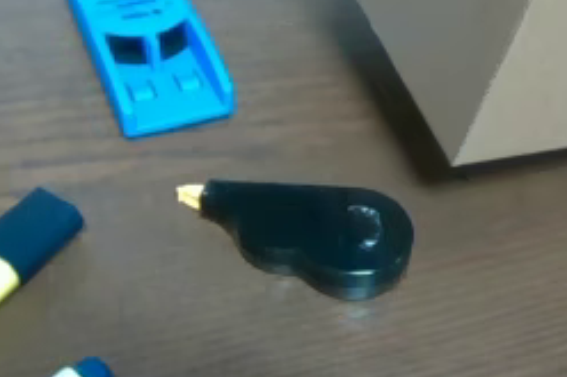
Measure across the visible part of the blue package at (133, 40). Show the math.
Actual size ≈ 5.5 cm
Edge pixels: (91, 59), (197, 14)
Size in pixels = √((197 − 91)² + (59 − 14)²) = 115 px
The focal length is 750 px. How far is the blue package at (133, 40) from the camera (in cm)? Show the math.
Depth = focal length × actual size / size in pixels = 750 × 5.5 / 115 = 35.9 cm
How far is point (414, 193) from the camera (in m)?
0.33
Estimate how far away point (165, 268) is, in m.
0.28
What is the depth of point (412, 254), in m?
0.30
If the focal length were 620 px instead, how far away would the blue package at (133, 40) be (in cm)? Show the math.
Depth = focal length × actual size / size in pixels = 620 × 5.5 / 115 = 29.7 cm
